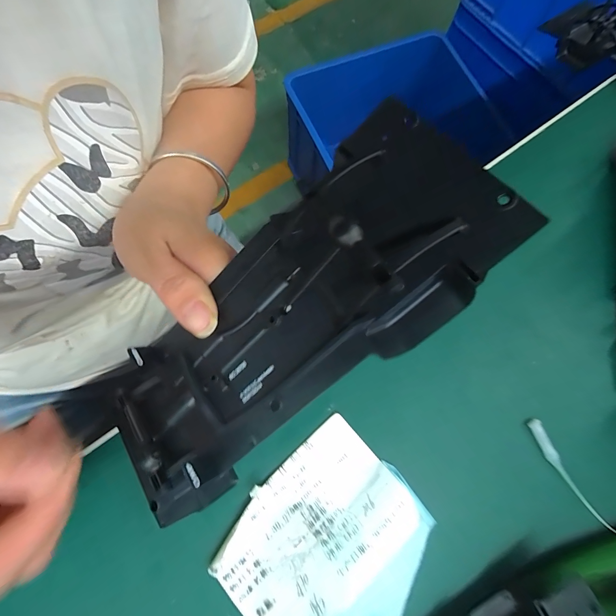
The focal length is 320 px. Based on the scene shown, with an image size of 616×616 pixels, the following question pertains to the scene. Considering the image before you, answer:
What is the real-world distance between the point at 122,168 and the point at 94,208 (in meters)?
0.029

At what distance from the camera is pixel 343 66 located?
104.9cm

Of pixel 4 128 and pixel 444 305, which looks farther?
pixel 4 128

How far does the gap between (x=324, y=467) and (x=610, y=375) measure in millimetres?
183

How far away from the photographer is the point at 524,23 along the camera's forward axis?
73.6 centimetres

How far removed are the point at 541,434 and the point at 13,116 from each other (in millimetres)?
320

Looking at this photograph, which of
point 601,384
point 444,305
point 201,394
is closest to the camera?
point 444,305

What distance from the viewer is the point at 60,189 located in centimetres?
17.2

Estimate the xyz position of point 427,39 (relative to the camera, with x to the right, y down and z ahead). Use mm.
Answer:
(347, -782, 925)

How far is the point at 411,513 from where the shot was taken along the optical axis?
163mm

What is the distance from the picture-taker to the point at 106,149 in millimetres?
178

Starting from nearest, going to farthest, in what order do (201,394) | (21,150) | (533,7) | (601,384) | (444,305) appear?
(444,305) → (201,394) → (21,150) → (601,384) → (533,7)

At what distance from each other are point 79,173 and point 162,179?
0.136 ft

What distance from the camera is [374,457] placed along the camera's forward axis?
177 mm

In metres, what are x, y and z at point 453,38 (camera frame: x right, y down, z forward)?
(0.399, -0.738, 0.869)

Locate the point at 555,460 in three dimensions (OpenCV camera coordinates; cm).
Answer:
(14.0, 8.6, 18.0)

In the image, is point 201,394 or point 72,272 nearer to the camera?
point 201,394

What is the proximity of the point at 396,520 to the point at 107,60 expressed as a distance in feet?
0.897

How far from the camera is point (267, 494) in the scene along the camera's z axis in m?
0.167

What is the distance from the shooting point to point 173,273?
0.135 metres

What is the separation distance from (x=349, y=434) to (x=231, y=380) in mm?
83

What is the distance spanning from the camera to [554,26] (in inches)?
11.13
